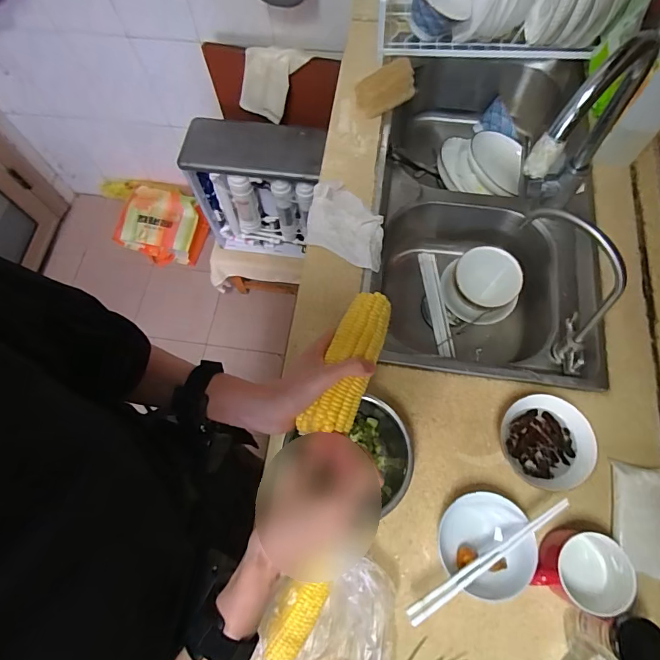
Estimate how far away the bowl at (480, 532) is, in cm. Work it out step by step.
Opposite edges: (488, 491), (488, 602)
Actual size ~ 14.6 cm
Size in pixels = 602 - 491 = 111 px
Focal length ~ 430 px
Distance from the camera = focal length * actual size / size in pixels = 430 * 14.6 / 111 = 56.6 cm
